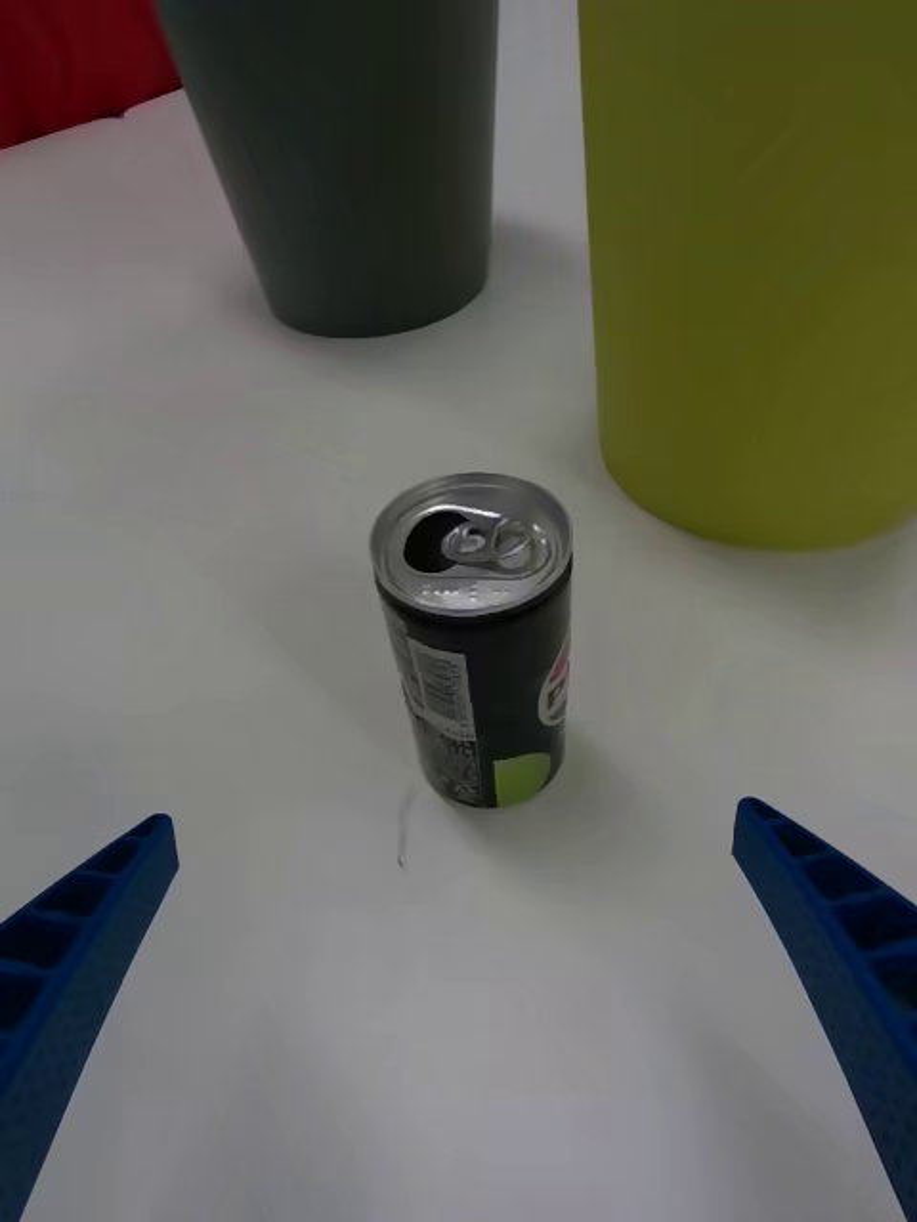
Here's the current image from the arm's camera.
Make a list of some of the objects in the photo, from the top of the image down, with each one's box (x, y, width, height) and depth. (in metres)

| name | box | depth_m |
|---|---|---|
| yellow-green plastic cup | [579, 0, 338, 548] | 0.208 |
| dark gray plastic cup | [159, 0, 340, 336] | 0.382 |
| black beverage can | [371, 474, 202, 334] | 0.187 |

